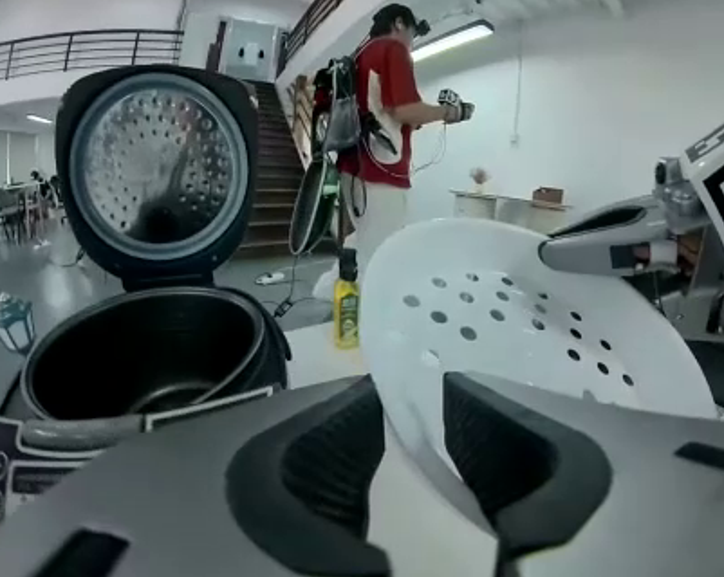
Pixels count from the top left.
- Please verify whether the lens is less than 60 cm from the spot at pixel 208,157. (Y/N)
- Y.
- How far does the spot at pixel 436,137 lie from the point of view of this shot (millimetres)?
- 2999 mm.
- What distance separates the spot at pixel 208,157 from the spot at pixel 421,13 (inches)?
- 120.4 in.
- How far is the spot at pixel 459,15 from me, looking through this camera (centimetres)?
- 176.4 cm.
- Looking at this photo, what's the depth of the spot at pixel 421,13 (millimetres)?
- 1845 mm.
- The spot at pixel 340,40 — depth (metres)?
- 2.369 m.
